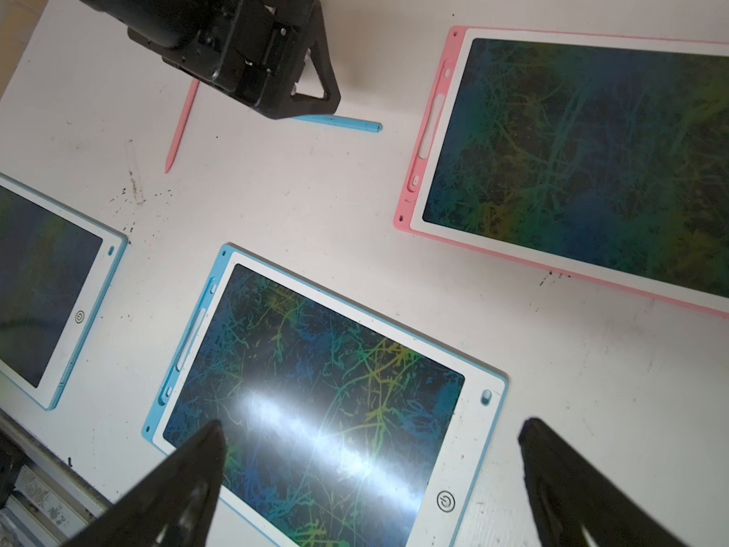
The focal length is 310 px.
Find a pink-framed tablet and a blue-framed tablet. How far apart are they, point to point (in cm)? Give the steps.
Pink-framed tablet: pixel (608, 158), depth ≈ 24.4 cm
Blue-framed tablet: pixel (357, 413), depth ≈ 25.8 cm
Offset across the image ≈ 27.4 cm
Depth offset = 25.8 − 24.4 = 1.4 cm
Total distance = √(offset across the image² + depth offset²) = √(27.4² + 1.4²) = 27.4 cm
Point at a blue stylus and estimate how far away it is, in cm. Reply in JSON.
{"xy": [372, 128], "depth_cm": 30.2}
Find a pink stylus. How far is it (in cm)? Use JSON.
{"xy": [179, 131], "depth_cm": 36.2}
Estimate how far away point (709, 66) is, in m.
0.239
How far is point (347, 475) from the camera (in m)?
0.251
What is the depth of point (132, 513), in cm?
6.4
